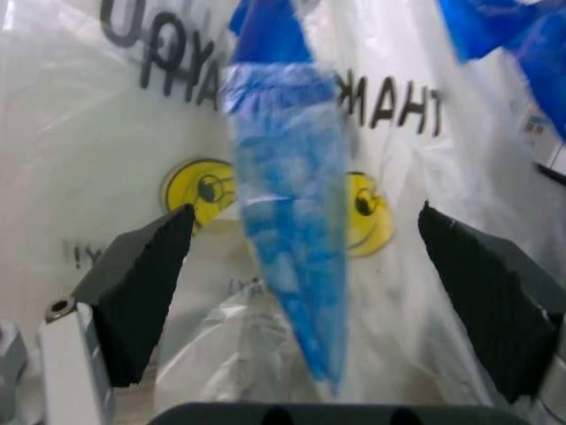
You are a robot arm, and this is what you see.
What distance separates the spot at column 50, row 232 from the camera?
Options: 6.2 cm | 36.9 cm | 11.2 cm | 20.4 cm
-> 20.4 cm
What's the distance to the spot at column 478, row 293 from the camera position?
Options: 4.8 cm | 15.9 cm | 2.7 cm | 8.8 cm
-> 8.8 cm
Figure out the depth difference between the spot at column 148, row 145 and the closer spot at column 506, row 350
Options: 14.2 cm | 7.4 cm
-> 14.2 cm
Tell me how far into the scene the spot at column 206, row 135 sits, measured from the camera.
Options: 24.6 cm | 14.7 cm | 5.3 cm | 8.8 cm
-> 24.6 cm
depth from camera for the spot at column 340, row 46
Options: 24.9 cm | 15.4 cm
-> 24.9 cm
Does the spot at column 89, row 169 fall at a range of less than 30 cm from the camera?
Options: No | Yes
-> Yes
